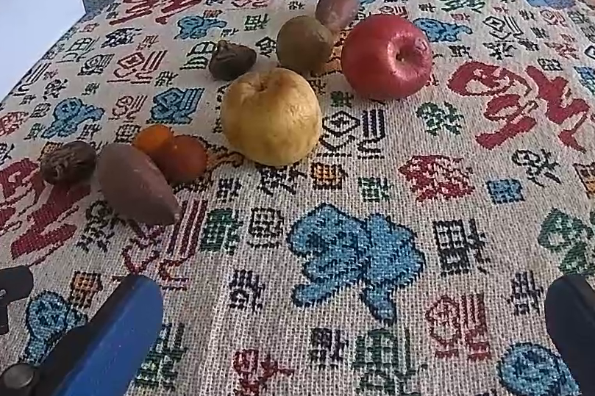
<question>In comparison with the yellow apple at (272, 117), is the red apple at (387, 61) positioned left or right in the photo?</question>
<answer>Right.</answer>
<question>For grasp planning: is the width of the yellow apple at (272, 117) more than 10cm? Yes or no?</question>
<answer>No.</answer>
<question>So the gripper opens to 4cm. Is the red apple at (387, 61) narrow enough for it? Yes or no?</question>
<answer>No.</answer>
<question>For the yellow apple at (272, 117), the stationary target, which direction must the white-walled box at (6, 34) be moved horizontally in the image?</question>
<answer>Right.</answer>
